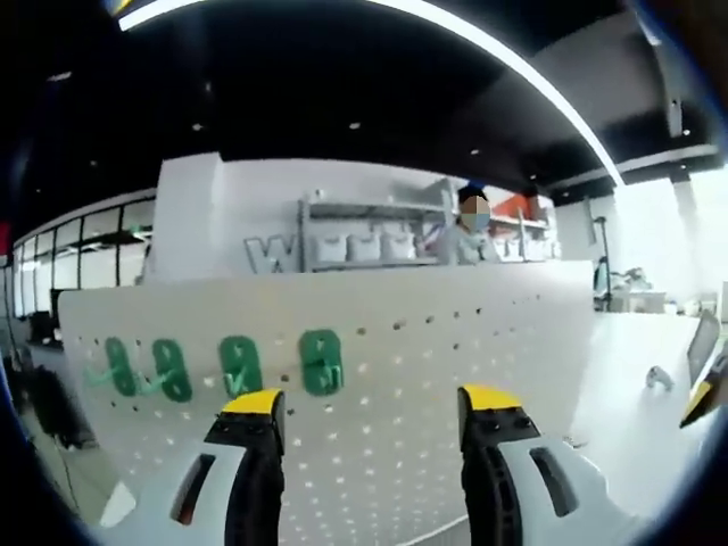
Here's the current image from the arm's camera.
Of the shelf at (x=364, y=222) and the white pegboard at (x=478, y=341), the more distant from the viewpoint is the shelf.
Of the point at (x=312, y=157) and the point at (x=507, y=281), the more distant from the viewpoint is the point at (x=312, y=157).
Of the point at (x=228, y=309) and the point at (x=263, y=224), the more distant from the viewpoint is the point at (x=263, y=224).
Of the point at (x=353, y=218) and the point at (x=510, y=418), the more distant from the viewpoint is the point at (x=353, y=218).
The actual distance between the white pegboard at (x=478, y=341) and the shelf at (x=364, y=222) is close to 2.68 meters.
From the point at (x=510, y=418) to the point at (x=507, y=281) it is 0.16 meters.
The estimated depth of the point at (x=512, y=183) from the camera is 3.38 meters.
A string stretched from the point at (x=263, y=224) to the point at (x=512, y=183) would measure 3.88 meters.
